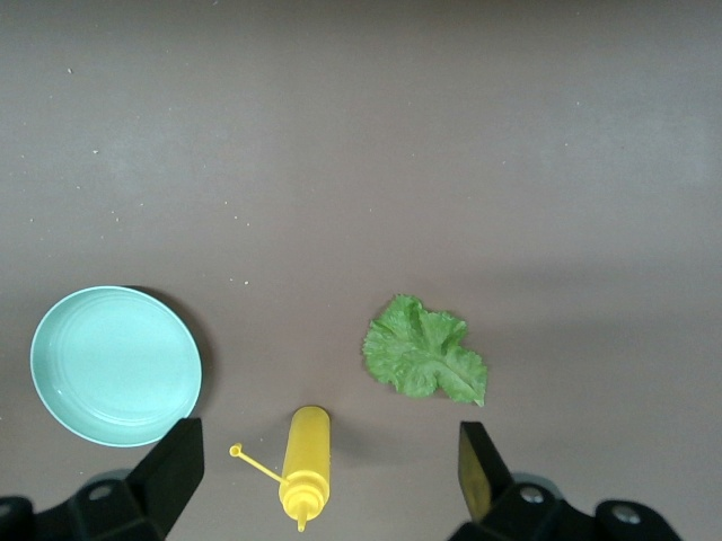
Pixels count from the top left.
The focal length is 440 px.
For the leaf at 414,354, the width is one hundred eight millimetres.
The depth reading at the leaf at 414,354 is five hundred twenty-three millimetres.
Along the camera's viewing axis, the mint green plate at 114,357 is five hundred twenty-six millimetres out.
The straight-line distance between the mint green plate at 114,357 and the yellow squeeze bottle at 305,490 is two hundred ninety-five millimetres.
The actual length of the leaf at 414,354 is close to one hundred fifty-seven millimetres.
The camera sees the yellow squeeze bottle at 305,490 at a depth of four hundred millimetres.
